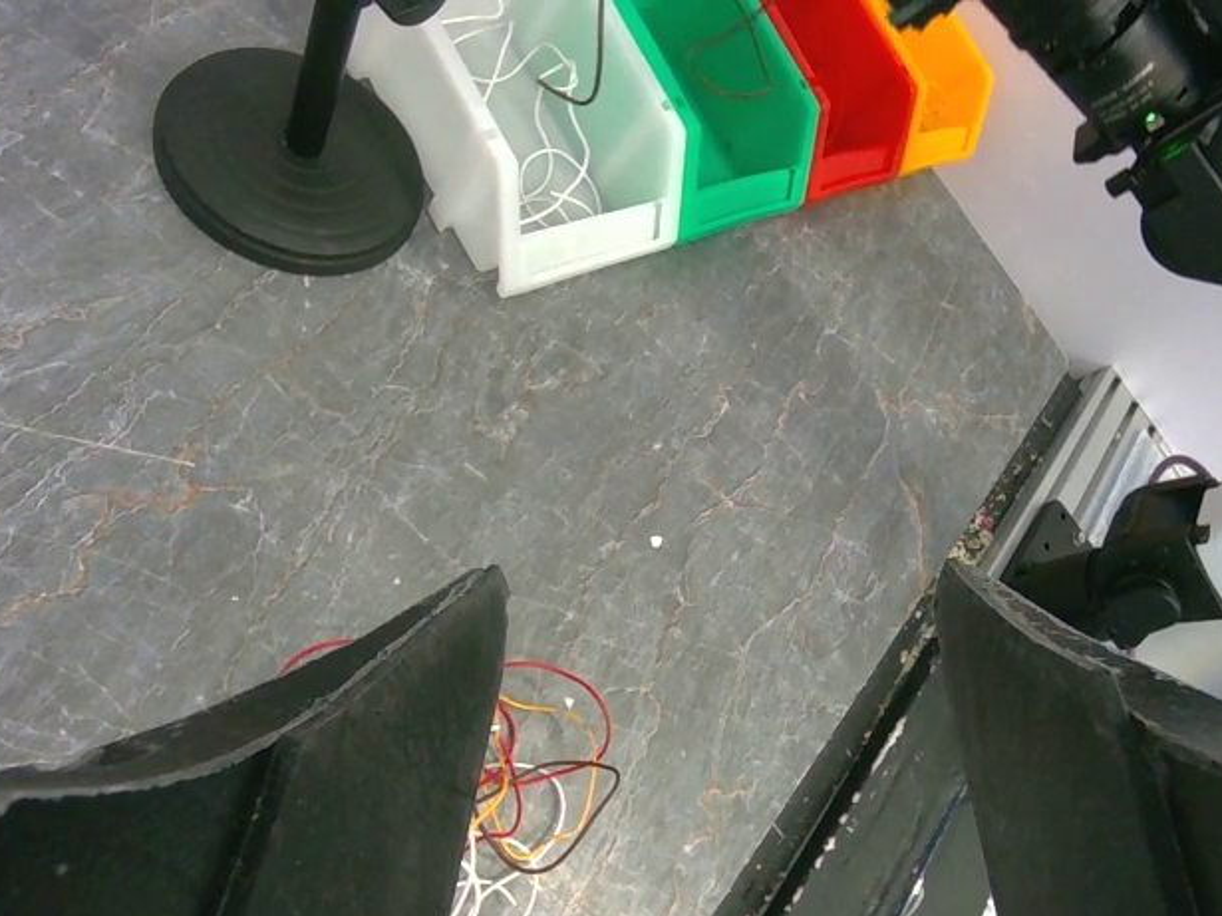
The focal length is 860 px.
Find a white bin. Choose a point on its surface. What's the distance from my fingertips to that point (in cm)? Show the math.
Where the fingertips would meet: at (719, 590), depth: about 14.9 cm
White bin: at (581, 227), depth: about 44.0 cm
Forward = object depth - fingertip depth = 44.0 - 14.9 = 29.1 cm
Right of the fingertips: about -7.6 cm
Down from the fingertips: about -14.8 cm
Total distance = sqrt(forward^2 + right^2 + down^2) = sqrt(29.1^2 + (-7.6)^2 + (-14.8)^2) = 33.5 cm
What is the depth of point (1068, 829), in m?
0.092
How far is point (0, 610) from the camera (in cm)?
29.5
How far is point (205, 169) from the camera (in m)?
0.368
